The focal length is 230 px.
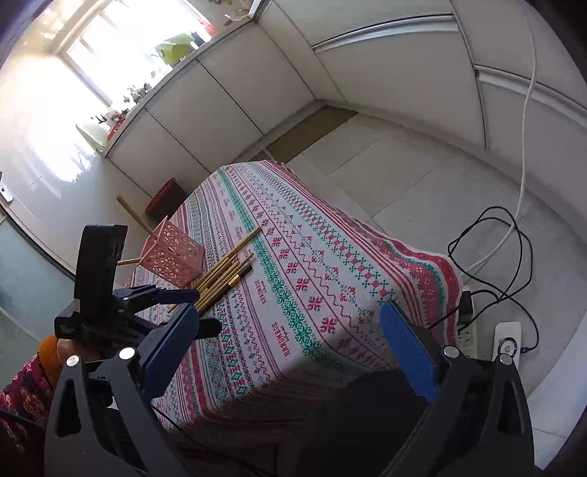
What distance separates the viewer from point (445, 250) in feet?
1.322

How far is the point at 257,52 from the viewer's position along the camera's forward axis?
923 millimetres

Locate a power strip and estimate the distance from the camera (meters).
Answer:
[467,340], 0.263 meters

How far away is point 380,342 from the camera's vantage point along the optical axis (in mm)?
210

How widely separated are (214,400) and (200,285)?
19.5 centimetres

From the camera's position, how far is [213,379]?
0.739ft

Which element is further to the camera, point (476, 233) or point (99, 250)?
point (476, 233)

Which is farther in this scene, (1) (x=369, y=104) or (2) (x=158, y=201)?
(2) (x=158, y=201)

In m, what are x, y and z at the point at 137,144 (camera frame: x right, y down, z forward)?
(-0.906, -0.586, 1.036)

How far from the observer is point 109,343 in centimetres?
12.7

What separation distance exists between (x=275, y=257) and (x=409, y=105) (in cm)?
64.0

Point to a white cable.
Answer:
(523, 146)

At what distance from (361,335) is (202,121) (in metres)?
1.326

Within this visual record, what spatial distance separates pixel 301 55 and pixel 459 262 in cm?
111.0

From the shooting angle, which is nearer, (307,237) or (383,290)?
(383,290)

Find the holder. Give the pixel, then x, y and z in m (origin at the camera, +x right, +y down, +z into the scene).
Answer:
(172,257), at (-0.193, 0.025, 0.340)

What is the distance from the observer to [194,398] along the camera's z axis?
222mm

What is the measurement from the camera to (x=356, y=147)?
0.796 m

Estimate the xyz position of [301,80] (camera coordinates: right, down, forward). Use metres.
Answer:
(0.073, -0.964, 1.097)

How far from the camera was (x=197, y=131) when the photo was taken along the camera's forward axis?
112.5 centimetres
